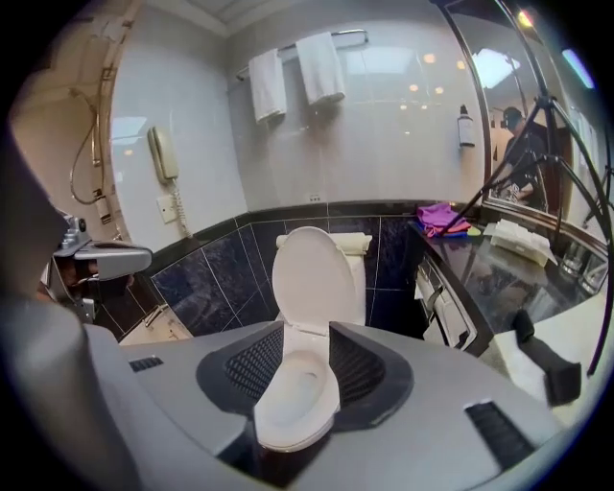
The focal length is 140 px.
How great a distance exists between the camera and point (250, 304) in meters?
0.824

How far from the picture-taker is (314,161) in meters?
0.556

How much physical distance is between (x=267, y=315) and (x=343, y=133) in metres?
1.145

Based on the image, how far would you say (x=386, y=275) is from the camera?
0.682 metres

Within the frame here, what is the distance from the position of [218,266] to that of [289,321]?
42.2 centimetres

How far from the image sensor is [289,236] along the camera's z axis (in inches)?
21.19

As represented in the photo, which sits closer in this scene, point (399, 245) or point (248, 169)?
point (399, 245)

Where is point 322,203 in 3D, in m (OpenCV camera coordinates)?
(0.070, -0.209, 0.629)

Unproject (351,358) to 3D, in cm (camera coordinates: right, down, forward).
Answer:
(2.8, 6.7, 7.6)

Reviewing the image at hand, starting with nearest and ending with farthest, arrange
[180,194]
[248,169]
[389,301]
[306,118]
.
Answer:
[180,194], [306,118], [248,169], [389,301]

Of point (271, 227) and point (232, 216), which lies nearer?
point (232, 216)

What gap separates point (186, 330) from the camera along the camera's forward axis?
44.3 cm

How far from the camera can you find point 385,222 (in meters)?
0.573

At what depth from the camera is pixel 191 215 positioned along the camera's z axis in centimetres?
48.0

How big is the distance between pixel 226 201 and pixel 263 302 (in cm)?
67.6

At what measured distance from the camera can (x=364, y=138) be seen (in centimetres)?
45.3

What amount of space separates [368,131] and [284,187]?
43.3cm

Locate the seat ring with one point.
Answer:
(293, 396)
